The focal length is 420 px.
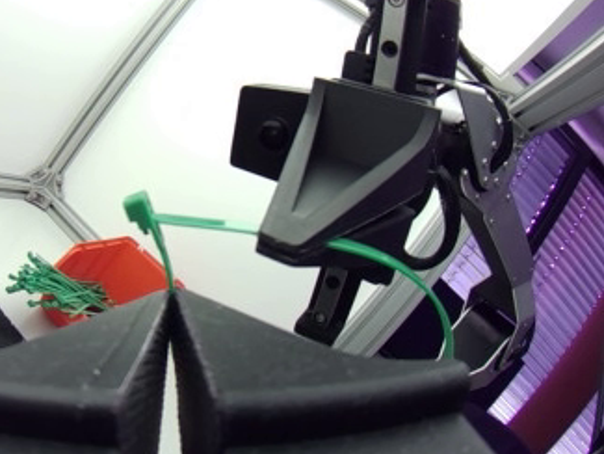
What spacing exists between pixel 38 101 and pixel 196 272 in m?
0.468

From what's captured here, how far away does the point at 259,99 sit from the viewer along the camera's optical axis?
195 mm

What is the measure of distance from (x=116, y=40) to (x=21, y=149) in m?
0.309

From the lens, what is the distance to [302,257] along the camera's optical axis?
0.098 metres

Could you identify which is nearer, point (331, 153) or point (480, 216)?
point (331, 153)

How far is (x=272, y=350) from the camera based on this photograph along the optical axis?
6.8 cm

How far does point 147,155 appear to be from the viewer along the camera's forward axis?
0.822 metres

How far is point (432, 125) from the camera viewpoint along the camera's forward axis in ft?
0.457

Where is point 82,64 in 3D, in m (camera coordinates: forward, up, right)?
(0.711, 0.327, -0.424)

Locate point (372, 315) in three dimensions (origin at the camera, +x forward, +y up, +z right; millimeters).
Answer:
(778, -163, 138)

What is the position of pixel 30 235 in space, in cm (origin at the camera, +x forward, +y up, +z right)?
(66.7, -2.4, -49.8)

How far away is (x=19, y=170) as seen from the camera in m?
0.742

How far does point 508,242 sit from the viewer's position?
1.084 feet

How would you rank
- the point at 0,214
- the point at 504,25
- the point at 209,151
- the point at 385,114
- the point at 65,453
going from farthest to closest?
1. the point at 209,151
2. the point at 0,214
3. the point at 504,25
4. the point at 385,114
5. the point at 65,453

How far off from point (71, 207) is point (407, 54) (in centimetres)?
87.6

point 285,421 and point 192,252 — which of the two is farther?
point 192,252

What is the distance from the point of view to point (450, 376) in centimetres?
5.5

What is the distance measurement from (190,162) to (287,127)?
0.661 meters

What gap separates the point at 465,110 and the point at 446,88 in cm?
1.7

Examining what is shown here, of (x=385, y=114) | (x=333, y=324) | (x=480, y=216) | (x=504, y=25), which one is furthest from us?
(x=504, y=25)

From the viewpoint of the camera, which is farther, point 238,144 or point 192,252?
point 192,252

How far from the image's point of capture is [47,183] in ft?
2.601

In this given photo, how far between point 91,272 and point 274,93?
1.899 ft
